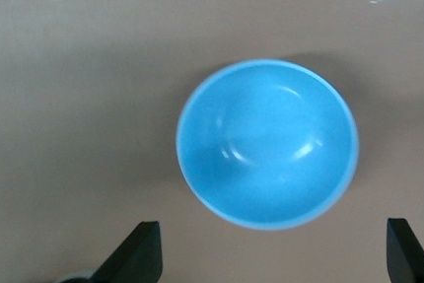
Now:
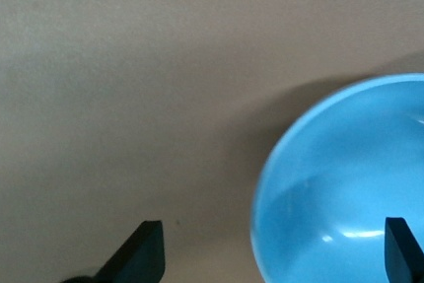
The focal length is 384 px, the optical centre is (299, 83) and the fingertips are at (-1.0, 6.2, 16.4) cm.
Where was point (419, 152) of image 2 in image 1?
[292, 113]
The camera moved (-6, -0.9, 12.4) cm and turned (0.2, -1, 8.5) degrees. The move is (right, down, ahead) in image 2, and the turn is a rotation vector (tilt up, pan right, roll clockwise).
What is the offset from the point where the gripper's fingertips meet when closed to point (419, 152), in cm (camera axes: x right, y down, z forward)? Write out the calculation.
In image 1: (292, 113)
Lens distortion: small
Corrected for the turn = (292, 113) rotated by (-0.2, 1, -8.5) degrees = (303, 115)
Shift in x = 303 - 419 = -116 px
Pixels from centre = 303 - 299 = 4 px
Depth = (focal length · move right - pixels from centre · move ahead) / shift = (384 · (-6) - 4 · 12.4) / (-116) = (-2304 - 49.6) / (-116) = -2353.6 / (-116) = 20.3 cm
Right of the camera = (x - centre x) · depth / focal length = (419 - 299) · 20.3 / 384 = 6.3 cm
Down from the camera = (y - centre y) · depth / focal length = (152 - 83) · 20.3 / 384 = 3.6 cm
From the fingertips = (right, down, depth) - fingertips = (6.3, 3.6, 20.3) - (-1.0, 6.2, 16.4) = (7.3, -2.6, 3.9) cm
Between the fingers? no
